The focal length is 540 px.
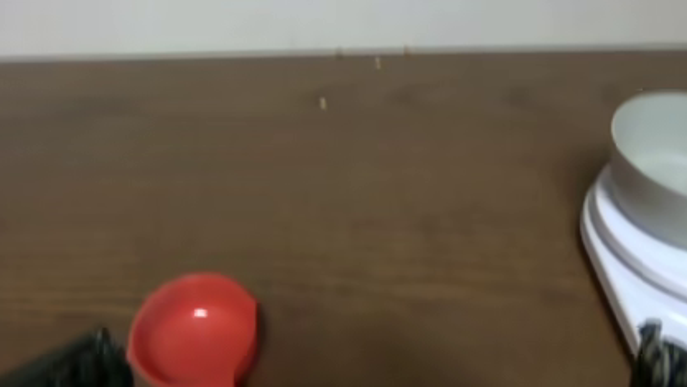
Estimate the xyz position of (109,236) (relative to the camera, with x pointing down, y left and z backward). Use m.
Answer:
(0.030, 0.163, -0.389)

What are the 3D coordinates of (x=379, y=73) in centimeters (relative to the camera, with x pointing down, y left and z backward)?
(-12.6, -3.9, -55.7)

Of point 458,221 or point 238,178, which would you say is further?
point 238,178

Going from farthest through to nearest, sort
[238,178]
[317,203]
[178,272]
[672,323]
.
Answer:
[238,178] → [317,203] → [178,272] → [672,323]

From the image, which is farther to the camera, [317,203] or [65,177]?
[65,177]

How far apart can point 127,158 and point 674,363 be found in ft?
1.467

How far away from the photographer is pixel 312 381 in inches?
11.57

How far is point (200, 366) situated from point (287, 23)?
1.286 ft

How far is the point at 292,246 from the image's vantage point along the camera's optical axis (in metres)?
0.372

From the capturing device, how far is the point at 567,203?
1.282 feet

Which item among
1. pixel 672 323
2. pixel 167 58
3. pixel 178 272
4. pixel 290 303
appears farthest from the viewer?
pixel 167 58

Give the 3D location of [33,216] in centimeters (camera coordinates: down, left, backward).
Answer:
(1.7, 22.7, -41.0)

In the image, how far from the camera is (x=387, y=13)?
0.564m

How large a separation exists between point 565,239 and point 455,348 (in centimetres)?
12.2

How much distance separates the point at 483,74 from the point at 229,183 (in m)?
0.287

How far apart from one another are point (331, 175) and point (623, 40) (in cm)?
39.3

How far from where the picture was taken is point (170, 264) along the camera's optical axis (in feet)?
1.201

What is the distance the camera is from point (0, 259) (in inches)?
14.87

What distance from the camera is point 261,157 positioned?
45.3cm

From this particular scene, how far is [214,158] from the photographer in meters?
0.454

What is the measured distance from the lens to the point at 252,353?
0.972 feet

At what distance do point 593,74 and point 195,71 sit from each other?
0.420 metres
